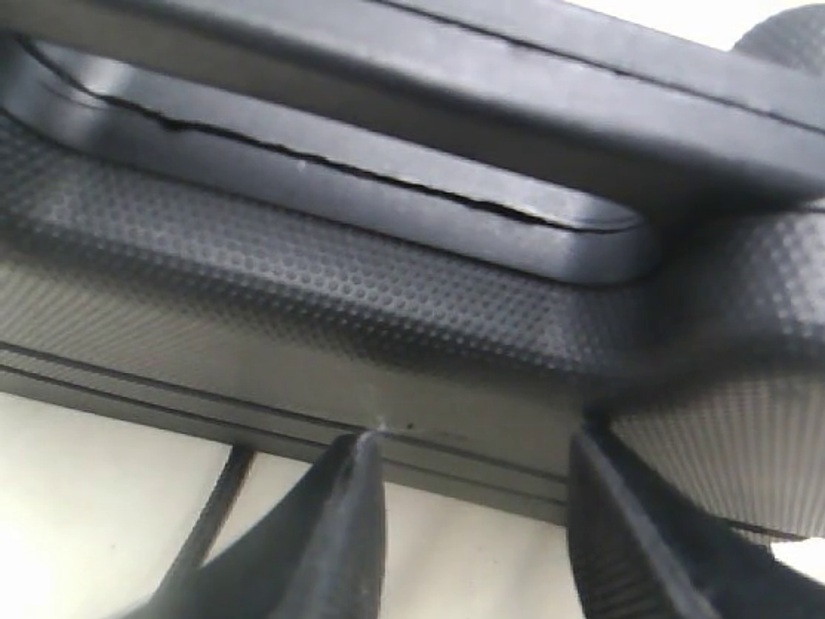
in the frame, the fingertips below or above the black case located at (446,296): below
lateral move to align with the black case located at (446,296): 0.5 cm to the left
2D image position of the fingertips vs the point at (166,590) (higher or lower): higher
